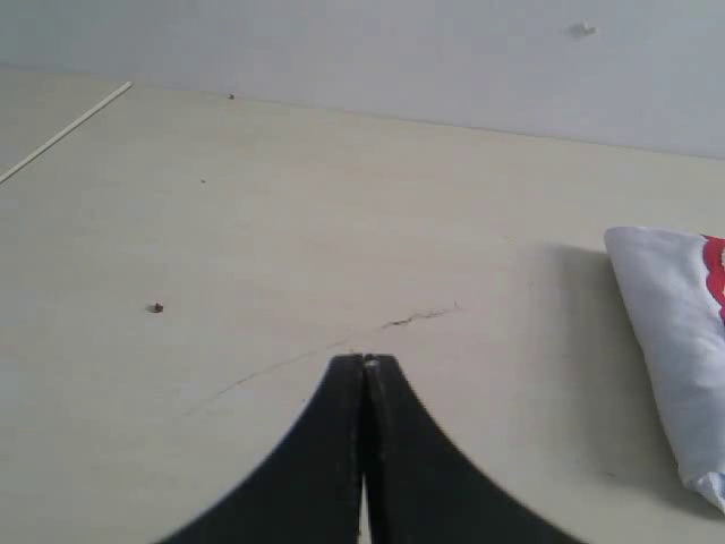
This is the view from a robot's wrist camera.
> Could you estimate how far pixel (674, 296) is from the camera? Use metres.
Roughly 0.363 m.
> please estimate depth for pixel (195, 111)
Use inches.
Depth: 25.6 in.
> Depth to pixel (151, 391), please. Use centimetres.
32.4 cm from the camera.
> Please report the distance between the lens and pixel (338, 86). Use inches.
About 26.0 in.
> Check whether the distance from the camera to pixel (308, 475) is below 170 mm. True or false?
True.
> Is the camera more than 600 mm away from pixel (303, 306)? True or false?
False.
